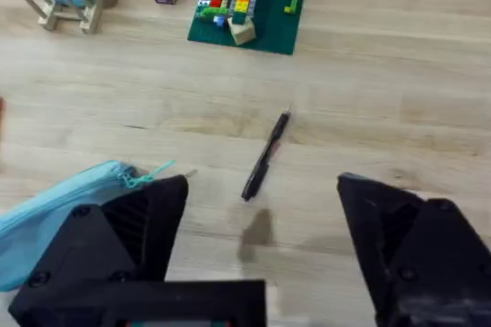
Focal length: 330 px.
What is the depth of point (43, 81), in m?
0.50
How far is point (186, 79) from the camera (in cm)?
48.6
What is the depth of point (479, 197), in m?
0.41
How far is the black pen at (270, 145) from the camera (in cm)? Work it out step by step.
Physical size: about 13.3 cm
Edge pixels: (246, 200), (286, 110)
Size in pixels = sqrt((286 - 246)^2 + (200 - 110)^2) = 98 px
Distance from the camera = focal length * physical size / size in pixels = 330 * 13.3 / 98 = 44.8 cm
